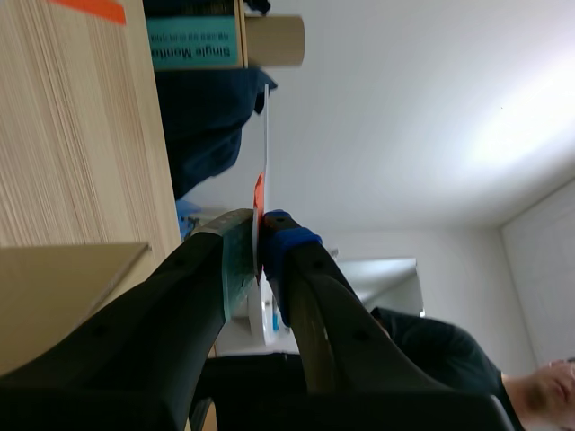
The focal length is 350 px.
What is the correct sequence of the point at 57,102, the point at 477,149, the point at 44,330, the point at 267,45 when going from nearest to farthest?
1. the point at 44,330
2. the point at 57,102
3. the point at 267,45
4. the point at 477,149

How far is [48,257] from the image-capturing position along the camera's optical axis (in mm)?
158

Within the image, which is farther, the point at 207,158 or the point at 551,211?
the point at 551,211

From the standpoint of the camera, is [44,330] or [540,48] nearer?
[44,330]

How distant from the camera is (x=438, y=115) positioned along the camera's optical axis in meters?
1.368

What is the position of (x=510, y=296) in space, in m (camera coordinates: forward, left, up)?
(2.296, -1.438, -0.551)

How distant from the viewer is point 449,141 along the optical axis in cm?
152.6

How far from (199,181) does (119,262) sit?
20.48 inches

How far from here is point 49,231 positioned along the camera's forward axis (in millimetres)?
243

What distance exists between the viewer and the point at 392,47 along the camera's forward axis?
1.078 meters

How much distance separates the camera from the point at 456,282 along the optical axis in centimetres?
236.4

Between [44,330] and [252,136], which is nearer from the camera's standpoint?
[44,330]

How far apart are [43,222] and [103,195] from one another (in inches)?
3.26

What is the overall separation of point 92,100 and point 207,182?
1.572 meters

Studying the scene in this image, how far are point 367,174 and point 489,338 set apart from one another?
139.3 cm

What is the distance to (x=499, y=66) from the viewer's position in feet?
3.743

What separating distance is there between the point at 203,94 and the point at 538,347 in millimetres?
2496

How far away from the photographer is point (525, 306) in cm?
222.6

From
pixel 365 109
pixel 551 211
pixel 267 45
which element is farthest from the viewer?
pixel 551 211

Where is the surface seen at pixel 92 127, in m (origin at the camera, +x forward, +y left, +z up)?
(0.301, 0.174, 0.074)

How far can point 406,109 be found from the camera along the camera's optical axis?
1342 millimetres

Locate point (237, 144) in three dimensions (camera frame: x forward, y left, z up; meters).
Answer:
(0.670, 0.105, 0.132)

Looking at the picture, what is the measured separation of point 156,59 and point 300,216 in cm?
181.7
